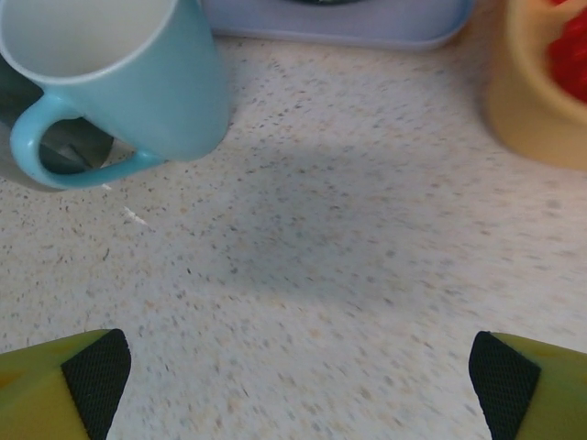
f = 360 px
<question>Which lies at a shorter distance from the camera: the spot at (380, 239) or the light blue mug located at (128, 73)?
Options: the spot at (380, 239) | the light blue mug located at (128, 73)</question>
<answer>the light blue mug located at (128, 73)</answer>
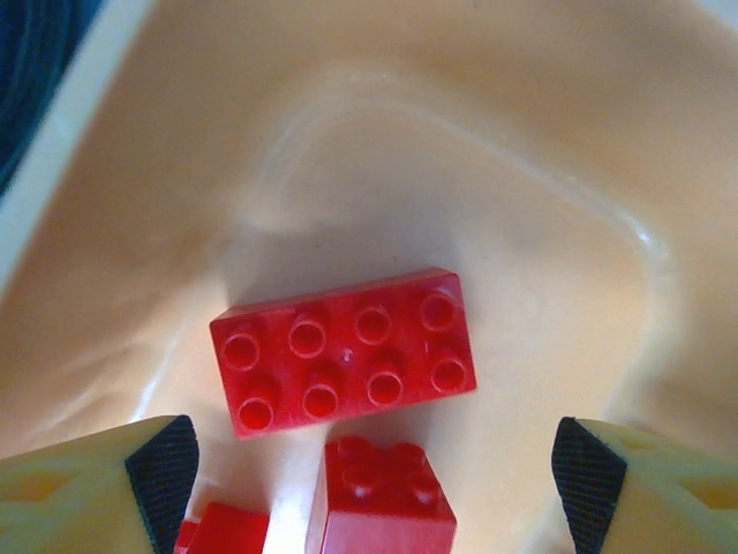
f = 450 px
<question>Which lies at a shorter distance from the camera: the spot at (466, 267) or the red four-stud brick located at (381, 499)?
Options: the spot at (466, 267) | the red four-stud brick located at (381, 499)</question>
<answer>the red four-stud brick located at (381, 499)</answer>
